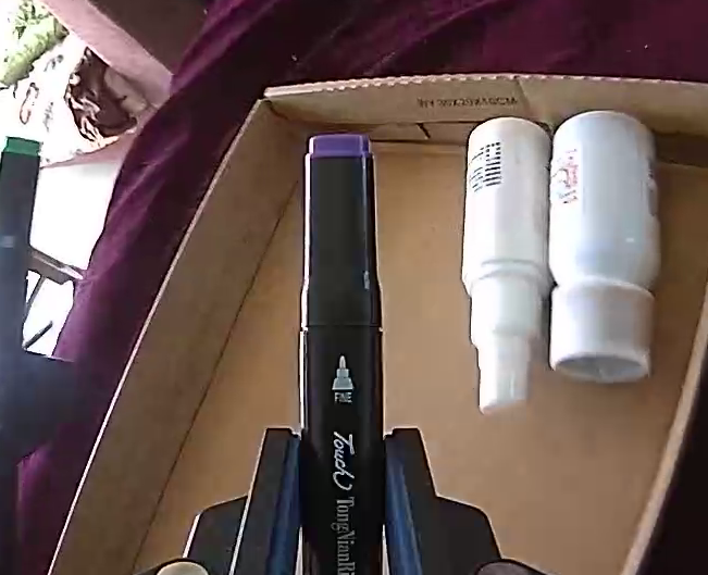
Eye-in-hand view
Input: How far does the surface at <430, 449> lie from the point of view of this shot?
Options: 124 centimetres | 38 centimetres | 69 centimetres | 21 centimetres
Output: 21 centimetres
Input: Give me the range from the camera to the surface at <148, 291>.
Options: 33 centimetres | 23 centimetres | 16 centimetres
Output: 33 centimetres
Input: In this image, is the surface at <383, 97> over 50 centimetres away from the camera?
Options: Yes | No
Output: No
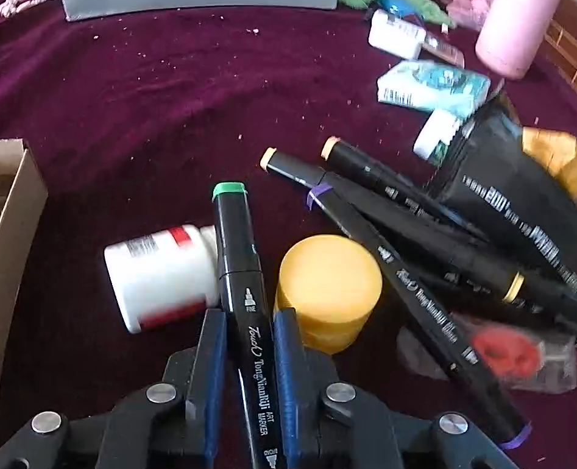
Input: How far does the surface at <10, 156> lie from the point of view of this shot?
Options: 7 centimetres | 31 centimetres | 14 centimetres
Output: 14 centimetres
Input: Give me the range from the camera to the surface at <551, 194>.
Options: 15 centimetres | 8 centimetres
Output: 15 centimetres
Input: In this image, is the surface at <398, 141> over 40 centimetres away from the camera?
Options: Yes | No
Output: No
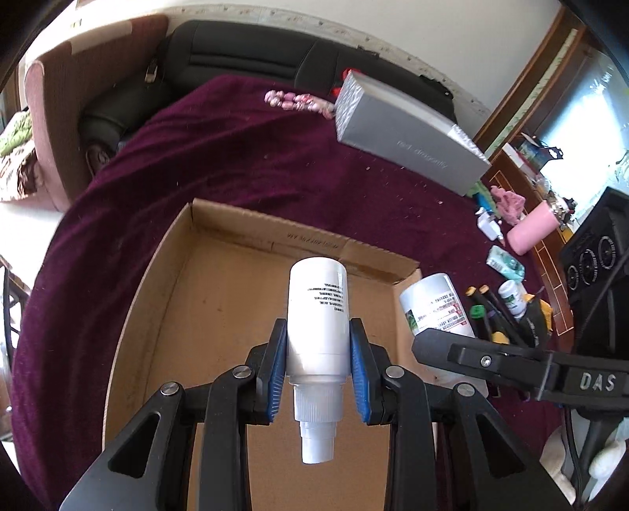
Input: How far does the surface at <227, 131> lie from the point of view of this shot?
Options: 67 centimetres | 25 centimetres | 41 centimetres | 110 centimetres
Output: 25 centimetres
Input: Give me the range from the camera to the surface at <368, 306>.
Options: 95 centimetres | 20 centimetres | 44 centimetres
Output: 20 centimetres
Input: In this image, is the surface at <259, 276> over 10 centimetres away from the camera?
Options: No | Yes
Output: Yes
